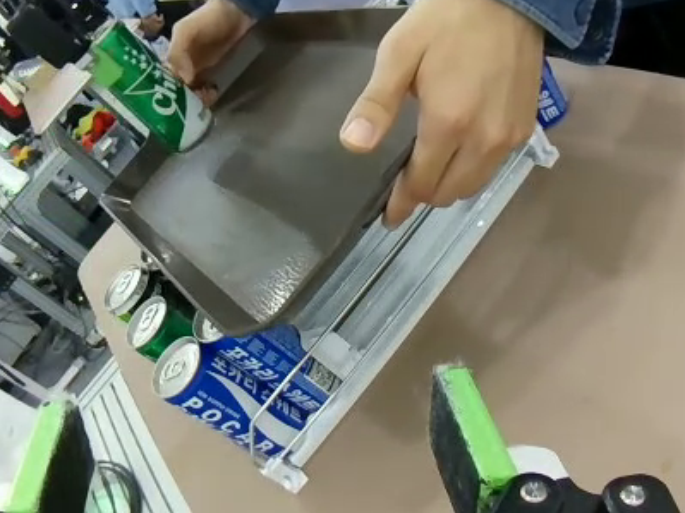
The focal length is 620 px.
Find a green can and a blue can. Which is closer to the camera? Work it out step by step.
Green can: at (158, 102), depth ≈ 52.9 cm
Blue can: at (186, 381), depth ≈ 43.7 cm
Comparison: 43.7 < 52.9
Closer to the camera: blue can
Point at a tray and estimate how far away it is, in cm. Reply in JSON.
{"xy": [246, 218], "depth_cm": 50.3}
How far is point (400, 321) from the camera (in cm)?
52.7
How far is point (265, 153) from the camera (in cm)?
54.6
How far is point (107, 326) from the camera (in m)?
0.870
